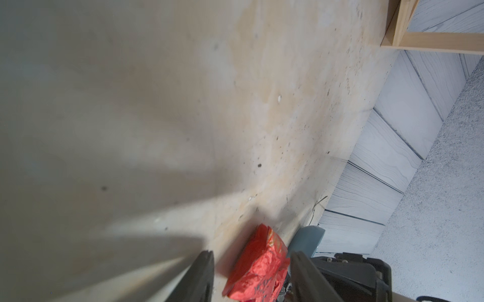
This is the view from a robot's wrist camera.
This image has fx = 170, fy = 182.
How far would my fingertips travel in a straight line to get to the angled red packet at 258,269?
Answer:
Close to 0.034 m.
